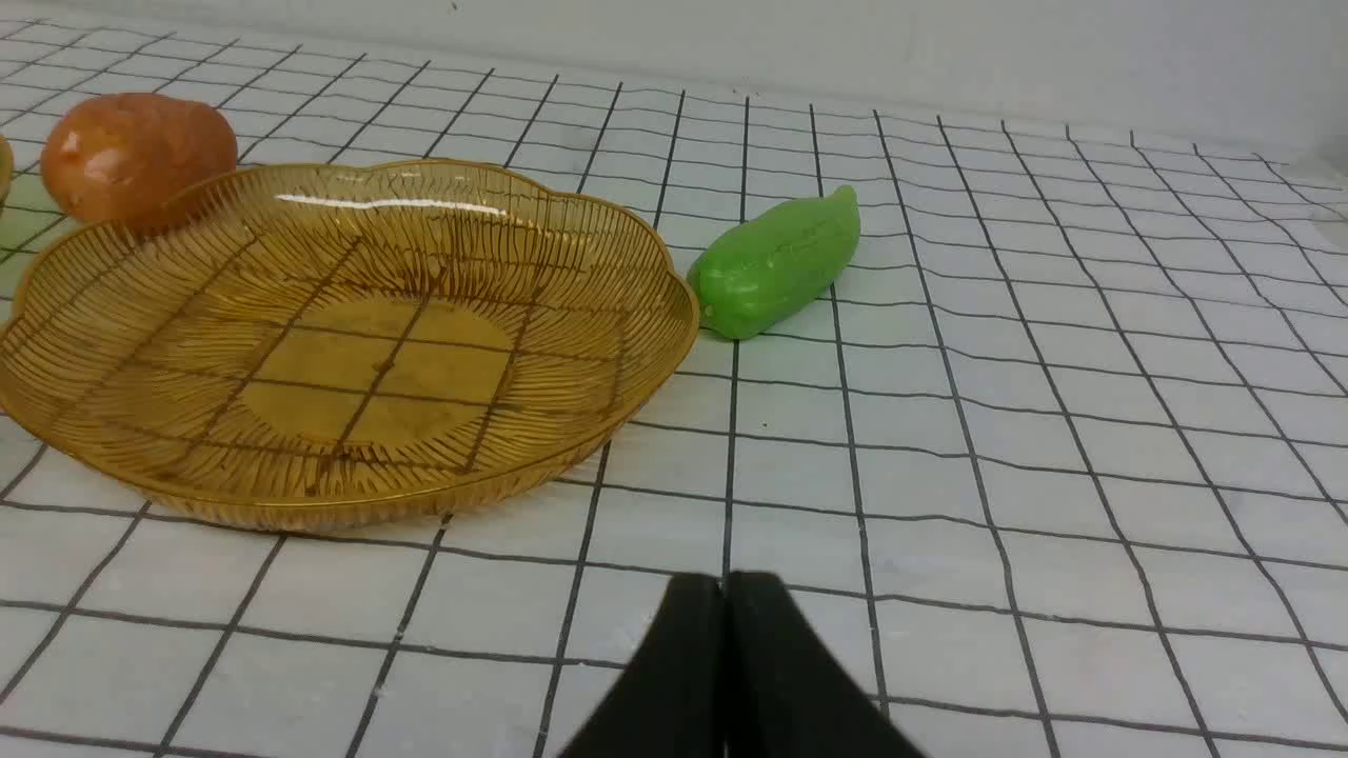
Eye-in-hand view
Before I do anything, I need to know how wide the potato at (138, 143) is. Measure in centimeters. Approx. 5.6 centimeters.
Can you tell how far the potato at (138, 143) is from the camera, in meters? Approx. 0.430 meters.
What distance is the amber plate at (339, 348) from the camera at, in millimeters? Approx. 401 millimeters.
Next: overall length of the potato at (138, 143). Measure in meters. Approx. 0.084 meters.
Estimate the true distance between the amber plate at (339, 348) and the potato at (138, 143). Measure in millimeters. Approx. 141 millimeters.
